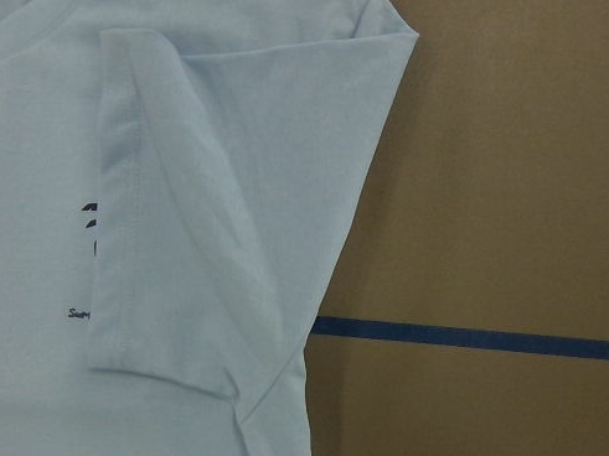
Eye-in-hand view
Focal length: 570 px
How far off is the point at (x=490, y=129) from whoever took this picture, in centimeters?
29.8
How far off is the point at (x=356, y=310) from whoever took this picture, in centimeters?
30.0
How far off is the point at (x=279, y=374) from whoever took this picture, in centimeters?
29.7
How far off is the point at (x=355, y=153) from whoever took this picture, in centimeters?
30.3
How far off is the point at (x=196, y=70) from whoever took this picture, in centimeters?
31.3
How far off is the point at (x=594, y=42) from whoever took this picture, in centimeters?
29.4
